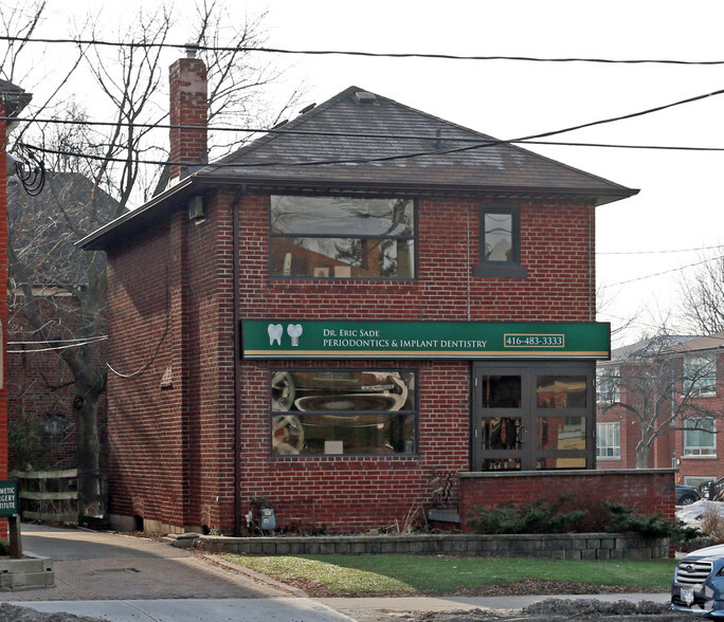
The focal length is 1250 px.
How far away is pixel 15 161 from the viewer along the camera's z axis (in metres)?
18.0

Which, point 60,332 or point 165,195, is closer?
point 165,195

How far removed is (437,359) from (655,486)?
14.0ft

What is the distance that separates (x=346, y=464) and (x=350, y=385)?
1323 millimetres

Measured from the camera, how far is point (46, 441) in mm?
33781

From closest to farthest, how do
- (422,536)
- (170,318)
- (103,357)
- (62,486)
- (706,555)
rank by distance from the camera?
(706,555), (422,536), (170,318), (62,486), (103,357)

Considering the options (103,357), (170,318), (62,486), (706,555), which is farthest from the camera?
(103,357)

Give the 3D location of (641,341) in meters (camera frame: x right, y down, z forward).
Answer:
(13.85, 1.49, 61.72)

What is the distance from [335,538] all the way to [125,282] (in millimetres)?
9445

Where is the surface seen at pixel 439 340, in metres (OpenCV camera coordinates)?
(1.32, 0.49, 21.16)

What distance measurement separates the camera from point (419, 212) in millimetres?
21469

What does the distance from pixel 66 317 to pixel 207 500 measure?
1395cm

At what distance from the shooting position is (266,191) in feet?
68.2

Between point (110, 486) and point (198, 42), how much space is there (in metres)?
14.2

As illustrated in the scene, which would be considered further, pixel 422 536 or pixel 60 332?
pixel 60 332

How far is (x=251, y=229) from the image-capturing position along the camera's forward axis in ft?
68.0

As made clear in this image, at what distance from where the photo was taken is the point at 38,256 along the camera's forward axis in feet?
103

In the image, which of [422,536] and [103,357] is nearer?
[422,536]

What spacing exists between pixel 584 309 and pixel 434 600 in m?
8.44

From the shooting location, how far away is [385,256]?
21375 mm

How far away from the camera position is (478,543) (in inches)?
759

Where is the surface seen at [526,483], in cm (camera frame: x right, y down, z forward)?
(271, 285, 2053)

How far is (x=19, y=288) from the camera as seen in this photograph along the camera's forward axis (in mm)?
30922
